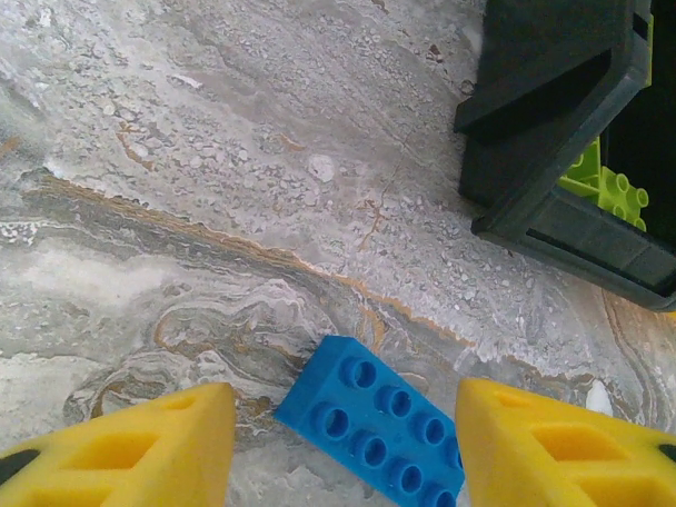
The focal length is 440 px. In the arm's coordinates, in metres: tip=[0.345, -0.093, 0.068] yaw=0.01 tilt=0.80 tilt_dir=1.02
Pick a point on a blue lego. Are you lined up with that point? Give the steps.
Blue lego: pixel (347, 404)
Spot straight below the gripper: (262, 381)
Error right in the picture ≈ 0.020 m
Error up in the picture ≈ -0.005 m
Picture right, in the arm's axes = (cos(yaw), sin(yaw)) = (cos(0.01), sin(0.01)) = (1.000, 0.010)
Picture up, in the arm's axes = (-sin(yaw), cos(yaw)) = (-0.010, 1.000)
Move = error right × picture right + error up × picture up = 0.020 × (1.000, 0.010) + (-0.005) × (-0.010, 1.000) = (0.020, -0.005) m
New position = tip + move = (0.345, -0.093) + (0.020, -0.005) = (0.365, -0.098) m
Length of the move = √(0.020² + (-0.005)²) = 0.021 m
Lined up (within 0.02 m)? 0.021 ≥ 0.02, so no
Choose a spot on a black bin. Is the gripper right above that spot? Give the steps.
Black bin: pixel (565, 70)
Spot straight below the gripper: (262, 381)
Error right in the picture ≈ 0.078 m
Error up in the picture ≈ 0.099 m
Picture right, in the arm's axes = (cos(yaw), sin(yaw)) = (cos(0.01), sin(0.01)) = (1.000, 0.010)
Picture up, in the arm's axes = (-sin(yaw), cos(yaw)) = (-0.010, 1.000)
Move = error right × picture right + error up × picture up = 0.078 × (1.000, 0.010) + 0.099 × (-0.010, 1.000) = (0.077, 0.100) m
New position = tip + move = (0.345, -0.093) + (0.077, 0.100) = (0.422, 0.007) m
Length of the move = √(0.077² + 0.100²) = 0.126 m
Lined up (within 0.02 m)? 0.126 ≥ 0.02, so no
